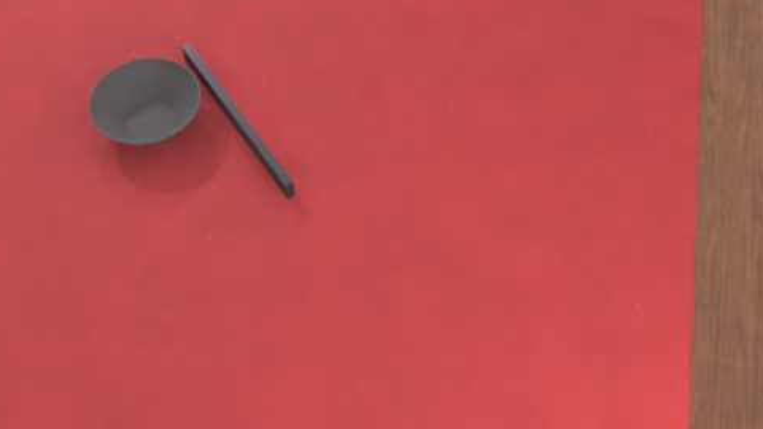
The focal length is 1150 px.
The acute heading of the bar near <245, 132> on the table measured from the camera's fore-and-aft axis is 32°.
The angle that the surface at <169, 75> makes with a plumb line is 40°.
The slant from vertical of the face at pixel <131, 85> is 44°.
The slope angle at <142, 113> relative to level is 2°.
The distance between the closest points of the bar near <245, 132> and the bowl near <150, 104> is 1.6 cm.
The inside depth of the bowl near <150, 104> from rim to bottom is 3.3 cm.
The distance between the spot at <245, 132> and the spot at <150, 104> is 11.5 cm.
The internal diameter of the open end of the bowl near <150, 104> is 10.6 cm.
